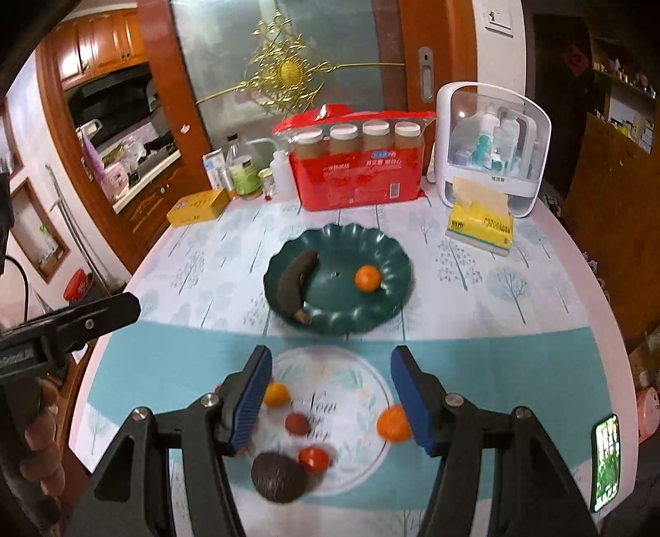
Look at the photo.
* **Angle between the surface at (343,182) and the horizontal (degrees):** 82°
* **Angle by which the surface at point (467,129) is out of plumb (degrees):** 6°
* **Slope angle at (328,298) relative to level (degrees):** 1°
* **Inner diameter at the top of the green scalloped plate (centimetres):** 22.2cm
